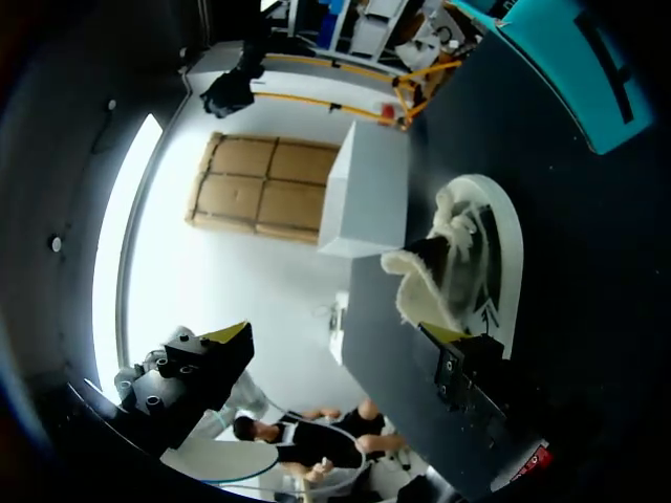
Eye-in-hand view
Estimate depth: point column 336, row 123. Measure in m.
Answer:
1.82
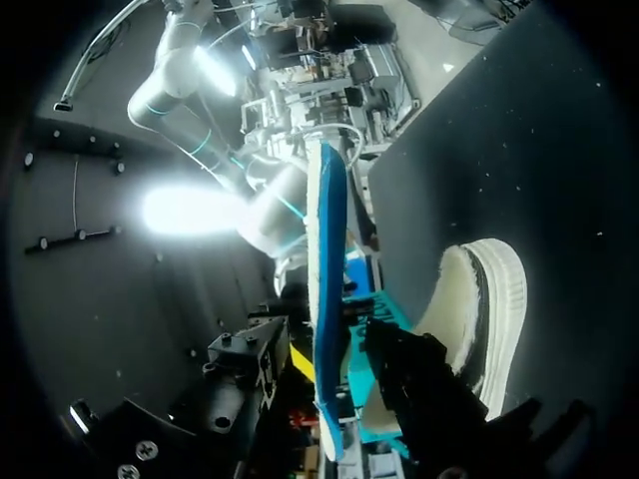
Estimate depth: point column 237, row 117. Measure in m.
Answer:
4.27
